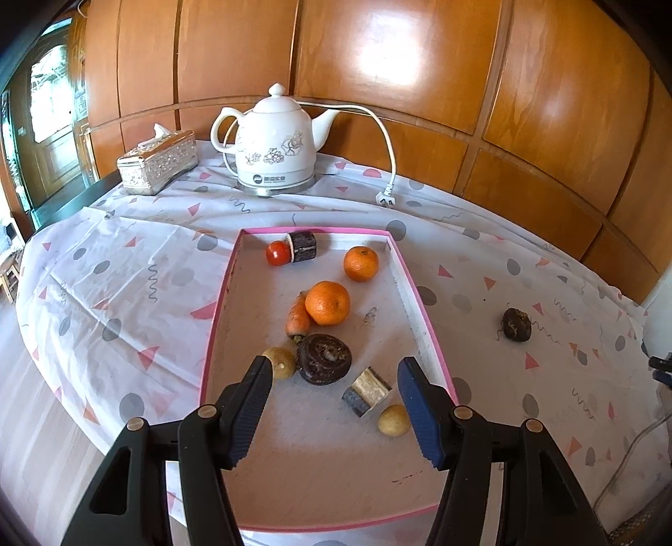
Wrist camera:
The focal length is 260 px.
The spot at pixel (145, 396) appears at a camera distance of 17.1 cm.
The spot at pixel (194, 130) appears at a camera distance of 54.6 cm.
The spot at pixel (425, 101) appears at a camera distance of 36.4 cm.
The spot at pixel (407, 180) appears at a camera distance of 46.8 cm.
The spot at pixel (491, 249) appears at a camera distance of 37.2 cm.
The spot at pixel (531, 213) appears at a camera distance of 42.3 cm.
